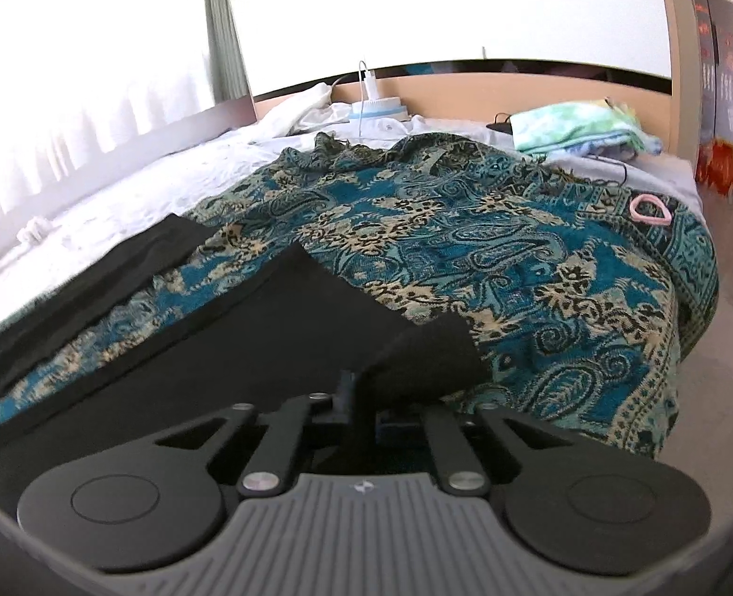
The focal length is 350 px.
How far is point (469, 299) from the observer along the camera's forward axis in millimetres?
204

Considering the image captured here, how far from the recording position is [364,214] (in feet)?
1.062

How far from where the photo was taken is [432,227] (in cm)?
28.3

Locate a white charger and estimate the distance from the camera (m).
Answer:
(375, 107), 0.748 m

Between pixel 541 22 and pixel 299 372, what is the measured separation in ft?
2.302

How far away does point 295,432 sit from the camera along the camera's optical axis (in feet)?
0.250

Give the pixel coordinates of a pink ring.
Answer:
[650,209]

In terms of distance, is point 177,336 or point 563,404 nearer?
point 563,404

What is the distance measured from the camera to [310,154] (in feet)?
1.617

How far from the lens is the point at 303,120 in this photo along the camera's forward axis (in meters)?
0.828

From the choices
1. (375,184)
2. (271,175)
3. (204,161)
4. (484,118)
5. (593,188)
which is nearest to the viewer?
(593,188)

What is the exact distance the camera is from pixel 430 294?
0.695ft

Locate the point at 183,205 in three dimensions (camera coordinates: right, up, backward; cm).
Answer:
(-30.7, 15.4, -52.6)

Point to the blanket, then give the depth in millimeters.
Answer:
(512, 258), 223 millimeters

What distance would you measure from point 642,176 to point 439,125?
1.433 feet

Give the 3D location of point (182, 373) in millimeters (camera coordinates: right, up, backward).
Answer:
(-119, -49, -204)

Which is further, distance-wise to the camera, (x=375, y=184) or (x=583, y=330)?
(x=375, y=184)

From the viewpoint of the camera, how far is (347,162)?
0.423 metres

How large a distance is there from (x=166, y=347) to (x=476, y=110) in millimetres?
730

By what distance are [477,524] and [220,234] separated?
0.359 m
